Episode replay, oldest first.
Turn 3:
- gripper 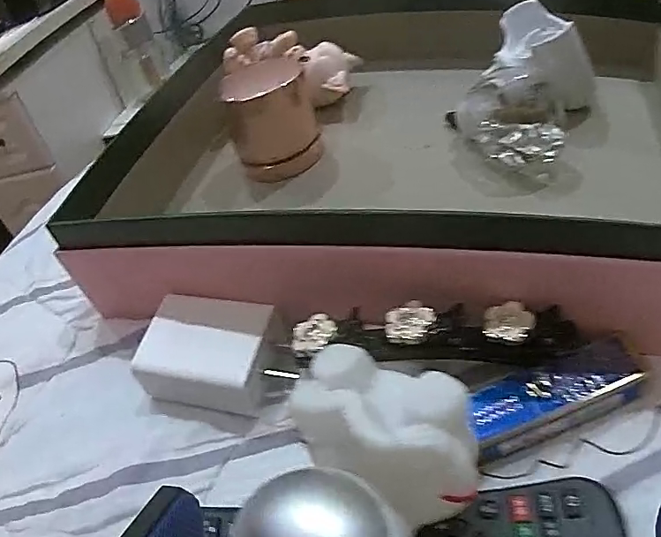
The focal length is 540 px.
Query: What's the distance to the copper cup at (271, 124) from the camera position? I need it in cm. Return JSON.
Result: {"answer_cm": 26.2}
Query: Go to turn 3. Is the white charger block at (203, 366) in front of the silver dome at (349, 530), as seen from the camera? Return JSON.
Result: {"answer": false}
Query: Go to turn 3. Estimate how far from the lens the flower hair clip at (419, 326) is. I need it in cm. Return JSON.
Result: {"answer_cm": 16.3}
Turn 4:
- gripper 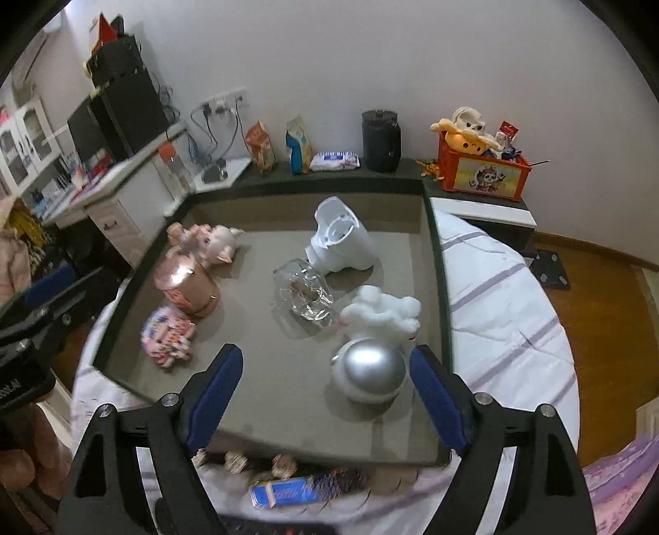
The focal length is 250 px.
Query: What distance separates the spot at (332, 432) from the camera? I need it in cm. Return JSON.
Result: {"answer_cm": 15.2}
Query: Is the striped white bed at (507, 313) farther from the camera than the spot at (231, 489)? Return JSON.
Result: {"answer": true}
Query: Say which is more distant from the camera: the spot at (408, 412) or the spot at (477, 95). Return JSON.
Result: {"answer": "spot at (477, 95)"}
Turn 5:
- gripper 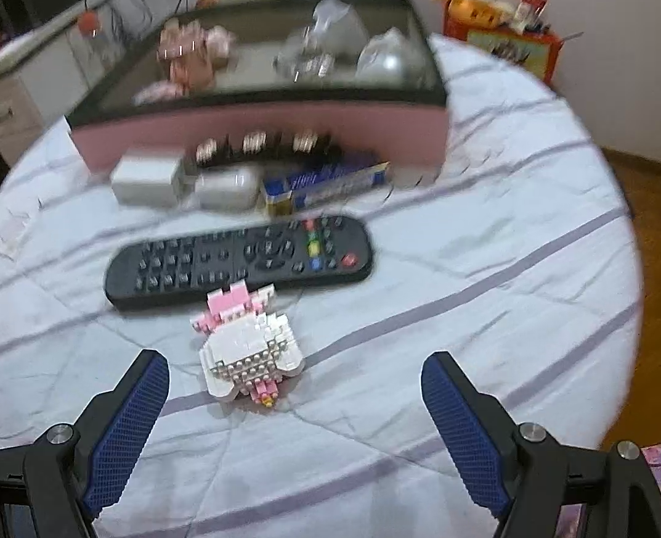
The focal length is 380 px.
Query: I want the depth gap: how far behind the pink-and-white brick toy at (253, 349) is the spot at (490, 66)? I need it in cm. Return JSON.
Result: {"answer_cm": 17.4}
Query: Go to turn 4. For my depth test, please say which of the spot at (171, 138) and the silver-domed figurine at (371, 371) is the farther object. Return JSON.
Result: {"answer": "spot at (171, 138)"}
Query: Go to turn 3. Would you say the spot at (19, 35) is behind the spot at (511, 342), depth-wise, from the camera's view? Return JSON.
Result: {"answer": true}
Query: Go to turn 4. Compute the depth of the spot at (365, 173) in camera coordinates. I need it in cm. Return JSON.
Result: {"answer_cm": 88.8}
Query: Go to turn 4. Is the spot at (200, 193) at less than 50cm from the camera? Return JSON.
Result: {"answer": true}
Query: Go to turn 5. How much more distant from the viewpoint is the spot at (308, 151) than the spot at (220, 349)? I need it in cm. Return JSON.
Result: {"answer_cm": 7.3}
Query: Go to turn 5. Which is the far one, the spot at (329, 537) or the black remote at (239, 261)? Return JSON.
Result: {"answer": "black remote at (239, 261)"}
